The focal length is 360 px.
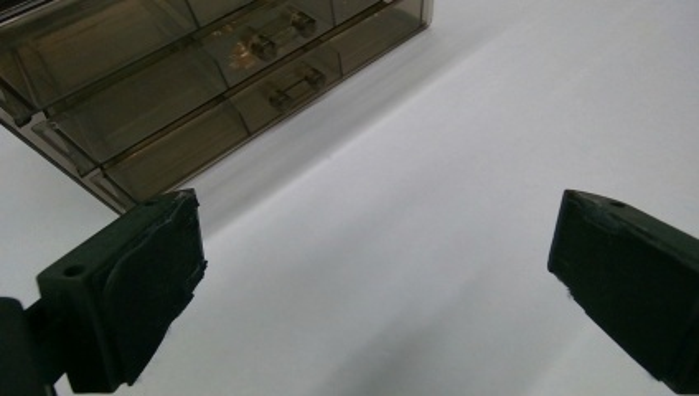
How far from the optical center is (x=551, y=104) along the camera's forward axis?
208 millimetres

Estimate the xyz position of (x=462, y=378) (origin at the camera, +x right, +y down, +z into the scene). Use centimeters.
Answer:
(4.4, 7.0, 13.9)

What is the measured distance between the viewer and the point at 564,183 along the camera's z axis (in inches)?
7.07

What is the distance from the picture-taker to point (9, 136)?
0.767 feet

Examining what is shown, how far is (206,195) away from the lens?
19.6cm

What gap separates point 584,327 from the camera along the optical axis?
0.473 ft

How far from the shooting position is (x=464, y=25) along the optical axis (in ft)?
0.835

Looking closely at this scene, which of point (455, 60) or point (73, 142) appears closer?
point (73, 142)

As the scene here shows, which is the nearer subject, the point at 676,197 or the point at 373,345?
the point at 373,345

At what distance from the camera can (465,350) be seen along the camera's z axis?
14.4cm

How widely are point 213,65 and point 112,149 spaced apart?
61 millimetres

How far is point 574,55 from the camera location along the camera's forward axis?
22.7 centimetres

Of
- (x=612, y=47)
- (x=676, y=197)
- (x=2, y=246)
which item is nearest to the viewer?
(x=676, y=197)

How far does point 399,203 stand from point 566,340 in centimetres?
9.1

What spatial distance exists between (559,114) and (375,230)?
0.128 meters

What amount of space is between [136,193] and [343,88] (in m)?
0.136

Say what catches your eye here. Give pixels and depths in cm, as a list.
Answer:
- small handles (284, 28): 18.3 cm
- drawer box (205, 81): 17.4 cm

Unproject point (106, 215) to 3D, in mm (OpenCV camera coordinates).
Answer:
(-133, 9, 194)
